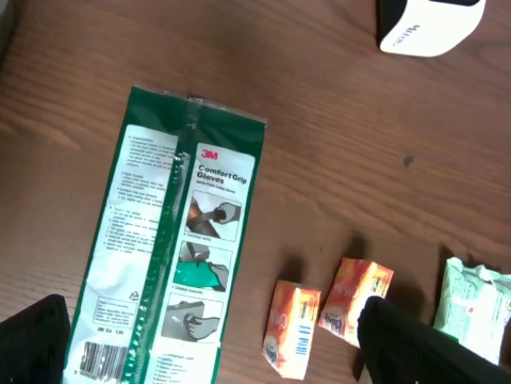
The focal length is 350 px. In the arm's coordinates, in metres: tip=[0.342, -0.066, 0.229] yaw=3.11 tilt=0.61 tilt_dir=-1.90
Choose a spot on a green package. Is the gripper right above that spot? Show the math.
Green package: at (479, 291)
Where the gripper would land: (159, 260)
Offset right in the image ≈ 0.328 m
Offset up in the image ≈ -0.033 m
Image right, in the arm's axes = (cos(yaw), sin(yaw)) = (cos(3.11), sin(3.11)) = (-1.000, 0.032)
Image up, in the arm's axes = (-sin(yaw), cos(yaw)) = (-0.032, -1.000)
Move = offset right × image right + offset up × image up = 0.328 × (-1.000, 0.032) + (-0.033) × (-0.032, -1.000) = (-0.327, 0.043) m
New position = tip + move = (0.342, -0.066) + (-0.327, 0.043) = (0.015, -0.023) m
Length of the move = √((-0.327)² + 0.043²) = 0.330 m
Lined up (within 0.02 m)? 0.330 ≥ 0.02, so no
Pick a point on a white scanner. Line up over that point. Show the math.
White scanner: at (425, 26)
Where the gripper would land: (159, 260)
Offset right in the image ≈ 0.262 m
Offset up in the image ≈ 0.238 m
Image right, in the arm's axes = (cos(yaw), sin(yaw)) = (cos(3.11), sin(3.11)) = (-1.000, 0.032)
Image up, in the arm's axes = (-sin(yaw), cos(yaw)) = (-0.032, -1.000)
Move = offset right × image right + offset up × image up = 0.262 × (-1.000, 0.032) + 0.238 × (-0.032, -1.000) = (-0.270, -0.230) m
New position = tip + move = (0.342, -0.066) + (-0.270, -0.230) = (0.072, -0.296) m
Length of the move = √((-0.270)² + (-0.230)²) = 0.355 m
Lined up before moving (within 0.02 m)? 0.355 ≥ 0.02, so no
